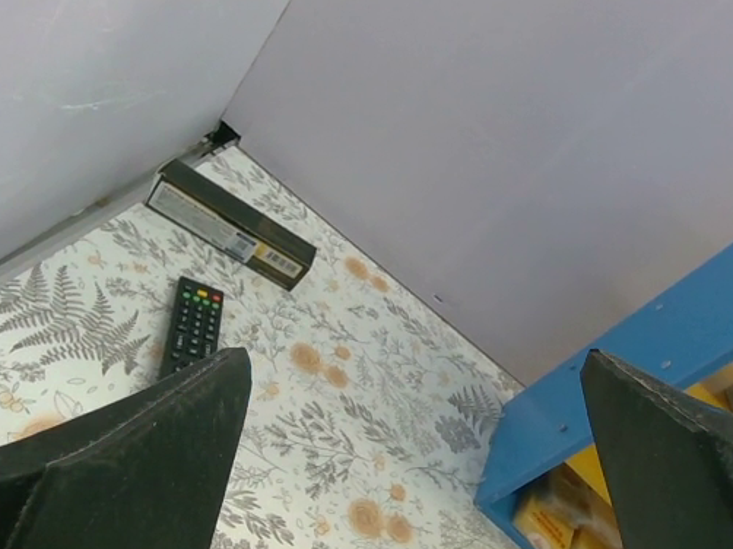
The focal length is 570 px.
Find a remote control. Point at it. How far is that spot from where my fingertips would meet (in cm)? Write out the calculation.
Where the fingertips would meet: at (417, 365), depth ≈ 14.9 cm
Remote control: at (192, 335), depth ≈ 53.0 cm
Ahead = object depth - fingertip depth = 53.0 - 14.9 = 38.1 cm
Right of the fingertips ≈ -21.3 cm
Down from the fingertips ≈ 1.8 cm
Total distance = √(ahead² + right² + down²) = √(38.1² + (-21.3)² + 1.8²) = 43.7 cm
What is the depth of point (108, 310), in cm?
51.2
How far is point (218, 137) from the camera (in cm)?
82.1
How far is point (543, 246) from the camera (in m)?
0.807
